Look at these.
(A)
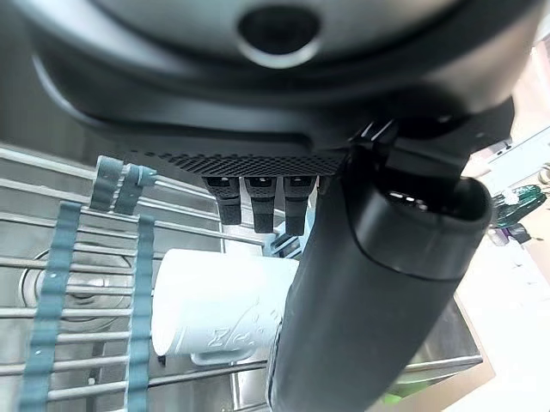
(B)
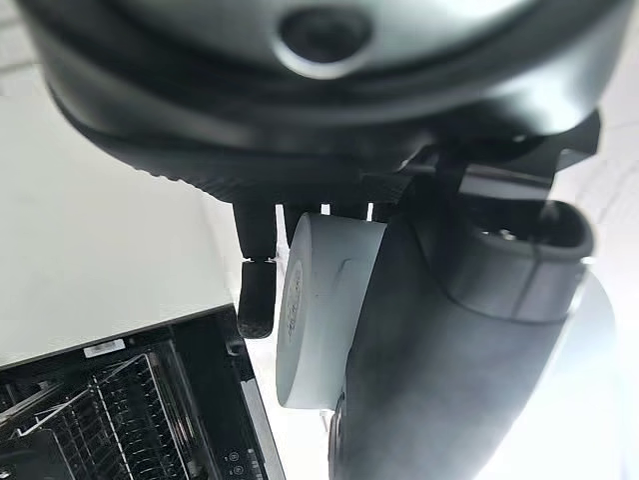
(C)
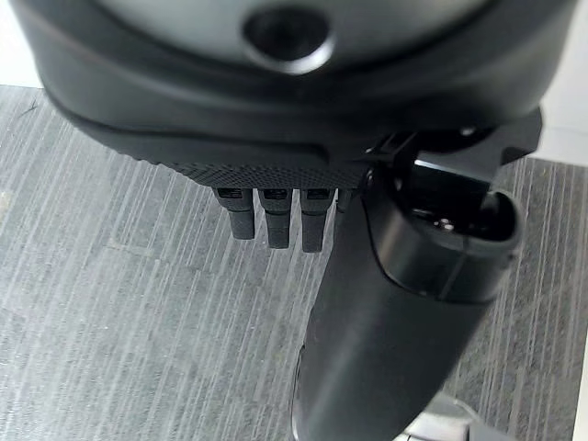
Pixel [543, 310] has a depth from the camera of 51 cm.
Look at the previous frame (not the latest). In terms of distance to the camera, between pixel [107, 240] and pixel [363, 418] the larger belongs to pixel [107, 240].
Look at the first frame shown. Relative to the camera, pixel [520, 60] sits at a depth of 4 cm.
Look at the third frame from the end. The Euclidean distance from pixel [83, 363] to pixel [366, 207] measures 22 cm.
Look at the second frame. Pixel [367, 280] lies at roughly 9 cm from the camera.
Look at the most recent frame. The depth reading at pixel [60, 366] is 58 cm.
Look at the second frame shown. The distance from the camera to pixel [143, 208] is 42 cm.
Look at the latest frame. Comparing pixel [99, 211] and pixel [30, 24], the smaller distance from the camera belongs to pixel [30, 24].
